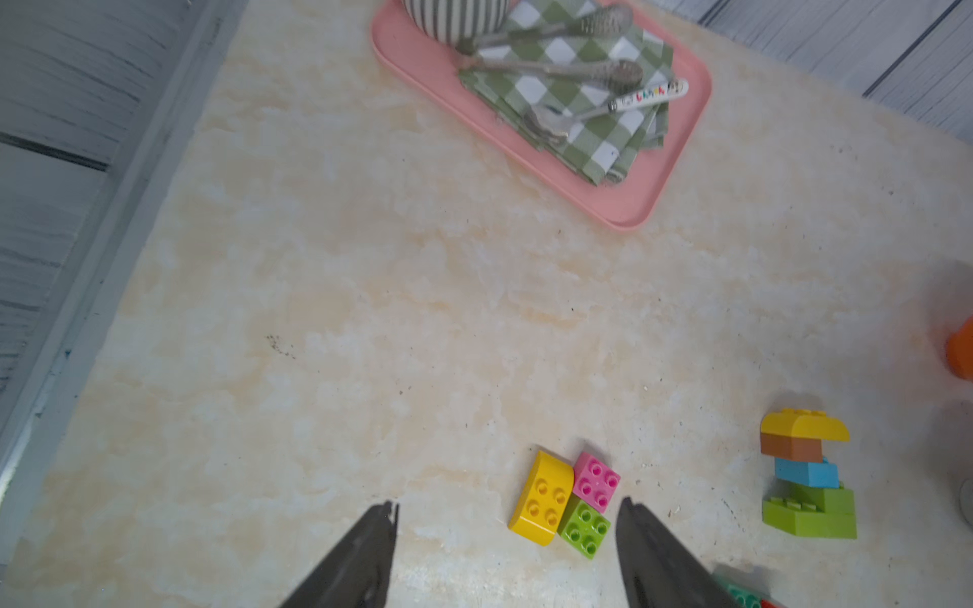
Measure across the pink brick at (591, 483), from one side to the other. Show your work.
True size ≈ 3.1 cm
Edge pixels: (581, 498), (605, 465)
Size in the image = √((605 - 581)² + (498 - 465)²) = 41 px
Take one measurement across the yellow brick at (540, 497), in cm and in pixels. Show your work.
True size ≈ 3.5 cm
Edge pixels: (523, 490), (564, 507)
Size in the image = √((564 - 523)² + (507 - 490)²) = 44 px
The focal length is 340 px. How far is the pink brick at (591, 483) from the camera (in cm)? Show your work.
Distance = focal length · true size / size in the image = 340 · 3.1 / 41 = 25.7 cm
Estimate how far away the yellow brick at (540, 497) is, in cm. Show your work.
Distance = focal length · true size / size in the image = 340 · 3.5 / 44 = 27.0 cm
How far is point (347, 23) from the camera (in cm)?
31.1
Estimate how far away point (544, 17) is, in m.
0.32
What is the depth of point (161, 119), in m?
0.28
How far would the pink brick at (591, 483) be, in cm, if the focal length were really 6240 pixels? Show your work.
Distance = focal length · true size / size in the image = 6240 · 3.1 / 41 = 471.8 cm
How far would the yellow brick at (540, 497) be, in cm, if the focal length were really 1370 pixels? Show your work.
Distance = focal length · true size / size in the image = 1370 · 3.5 / 44 = 109.0 cm
